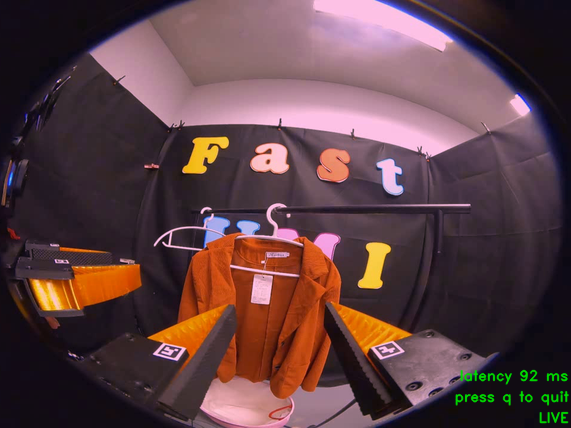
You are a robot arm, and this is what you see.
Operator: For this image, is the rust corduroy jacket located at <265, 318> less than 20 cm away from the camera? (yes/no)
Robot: no
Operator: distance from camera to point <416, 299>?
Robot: About 85 cm from the camera.
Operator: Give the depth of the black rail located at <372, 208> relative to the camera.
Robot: Estimated at 34 cm.
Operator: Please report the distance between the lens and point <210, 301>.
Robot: Its depth is about 37 cm.
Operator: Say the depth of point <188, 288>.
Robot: 39 cm or so.
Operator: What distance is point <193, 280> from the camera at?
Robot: 39 cm from the camera.
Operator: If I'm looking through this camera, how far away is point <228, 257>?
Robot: About 42 cm from the camera.
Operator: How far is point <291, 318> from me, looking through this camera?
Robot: 41 cm.
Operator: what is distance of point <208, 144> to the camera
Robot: Approximately 110 cm.
